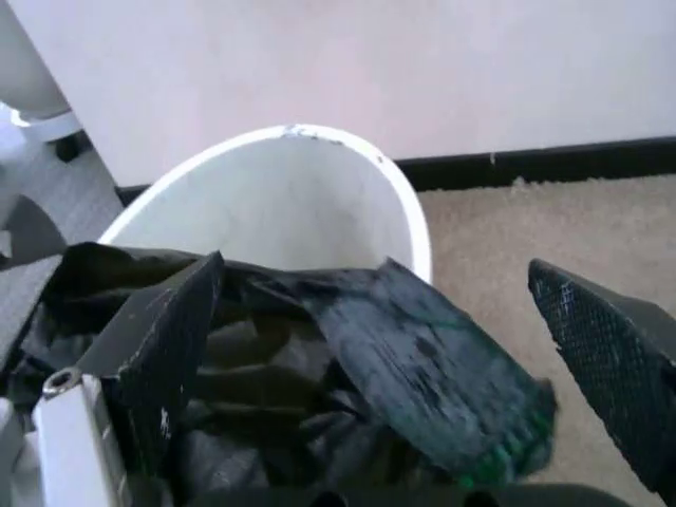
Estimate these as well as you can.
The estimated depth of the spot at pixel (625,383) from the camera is 3.1 inches.
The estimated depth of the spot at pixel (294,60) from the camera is 21.2 inches.
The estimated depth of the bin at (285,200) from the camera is 12.0 inches.
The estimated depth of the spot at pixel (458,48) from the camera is 19.3 inches.
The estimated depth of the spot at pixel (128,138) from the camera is 24.7 inches.
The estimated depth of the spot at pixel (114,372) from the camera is 2.7 inches.
